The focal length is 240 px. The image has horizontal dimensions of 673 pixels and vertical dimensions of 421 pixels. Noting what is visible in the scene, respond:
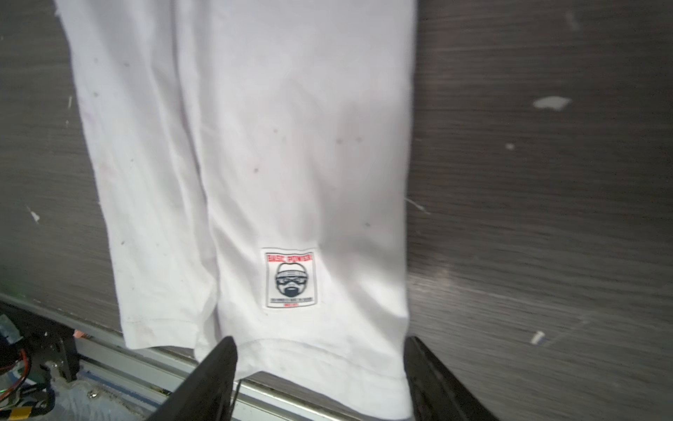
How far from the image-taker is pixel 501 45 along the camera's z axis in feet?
0.34

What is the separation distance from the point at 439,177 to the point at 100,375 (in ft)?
1.30

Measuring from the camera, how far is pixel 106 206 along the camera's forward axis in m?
0.17

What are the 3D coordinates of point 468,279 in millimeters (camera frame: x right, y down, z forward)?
(79, 36, 132)

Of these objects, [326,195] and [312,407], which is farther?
[312,407]

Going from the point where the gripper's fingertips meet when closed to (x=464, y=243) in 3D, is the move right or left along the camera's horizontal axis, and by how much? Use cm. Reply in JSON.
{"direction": "right", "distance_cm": 7.4}

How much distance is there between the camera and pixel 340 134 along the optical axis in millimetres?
118

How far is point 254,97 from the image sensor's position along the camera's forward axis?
0.389 feet

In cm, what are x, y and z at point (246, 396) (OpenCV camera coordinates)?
(-7.0, 14.9, 20.3)

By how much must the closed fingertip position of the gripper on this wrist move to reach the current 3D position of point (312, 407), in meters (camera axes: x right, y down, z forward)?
(-0.013, 0.094, 0.092)

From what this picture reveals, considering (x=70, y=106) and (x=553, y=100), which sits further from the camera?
(x=70, y=106)

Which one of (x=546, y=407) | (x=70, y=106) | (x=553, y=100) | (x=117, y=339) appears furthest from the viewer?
(x=117, y=339)

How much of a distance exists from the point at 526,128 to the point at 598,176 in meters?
0.04

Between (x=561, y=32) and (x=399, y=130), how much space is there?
0.238ft

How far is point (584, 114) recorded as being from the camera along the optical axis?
0.334 ft

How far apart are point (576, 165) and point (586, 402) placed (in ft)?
0.40

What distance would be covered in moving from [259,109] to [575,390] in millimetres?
220

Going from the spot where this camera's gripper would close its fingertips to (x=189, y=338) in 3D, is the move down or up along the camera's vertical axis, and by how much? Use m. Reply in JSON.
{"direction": "down", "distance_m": 0.044}

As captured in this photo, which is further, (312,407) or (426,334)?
(312,407)

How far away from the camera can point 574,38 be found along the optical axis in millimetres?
97

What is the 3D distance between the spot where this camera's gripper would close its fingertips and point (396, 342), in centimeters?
6.7

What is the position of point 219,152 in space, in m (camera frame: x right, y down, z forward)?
(-0.060, -0.030, 0.129)

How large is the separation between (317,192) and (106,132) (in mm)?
144

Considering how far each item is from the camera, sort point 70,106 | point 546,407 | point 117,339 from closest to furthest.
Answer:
point 546,407, point 70,106, point 117,339

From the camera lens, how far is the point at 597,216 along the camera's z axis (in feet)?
0.36

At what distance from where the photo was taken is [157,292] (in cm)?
17.9

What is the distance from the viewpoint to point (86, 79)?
0.489 feet
